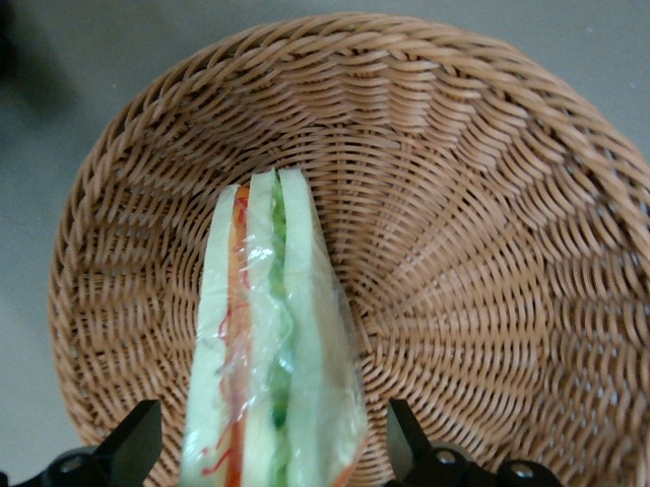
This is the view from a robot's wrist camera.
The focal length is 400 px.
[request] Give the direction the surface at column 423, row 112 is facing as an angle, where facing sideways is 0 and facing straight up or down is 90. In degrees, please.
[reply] 29
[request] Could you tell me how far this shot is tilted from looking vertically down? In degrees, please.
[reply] 15
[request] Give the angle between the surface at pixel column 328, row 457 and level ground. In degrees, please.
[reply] 70
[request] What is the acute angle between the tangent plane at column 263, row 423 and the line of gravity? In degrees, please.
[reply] 54
